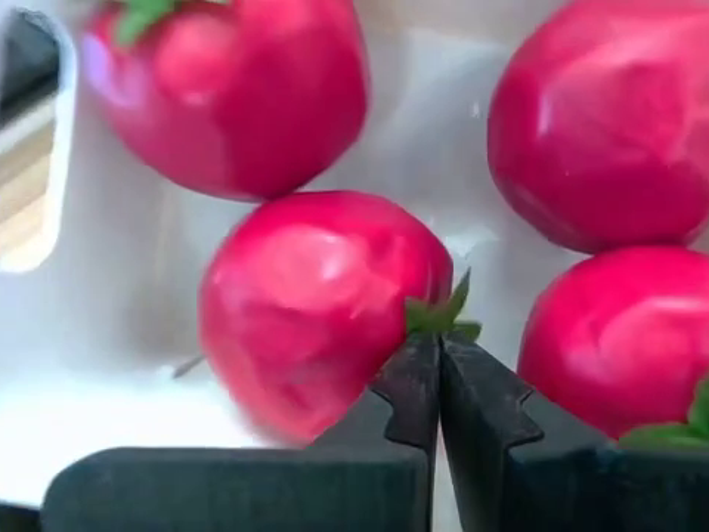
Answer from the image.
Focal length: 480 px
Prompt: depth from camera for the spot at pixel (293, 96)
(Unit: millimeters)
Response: Around 116 millimeters.

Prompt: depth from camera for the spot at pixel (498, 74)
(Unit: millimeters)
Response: Around 152 millimeters.

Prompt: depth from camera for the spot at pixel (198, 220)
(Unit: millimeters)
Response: Around 166 millimeters.

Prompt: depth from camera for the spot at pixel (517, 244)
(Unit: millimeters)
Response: Around 157 millimeters.

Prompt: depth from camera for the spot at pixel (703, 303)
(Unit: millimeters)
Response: Around 80 millimeters.

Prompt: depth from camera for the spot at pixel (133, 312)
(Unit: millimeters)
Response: Around 157 millimeters.

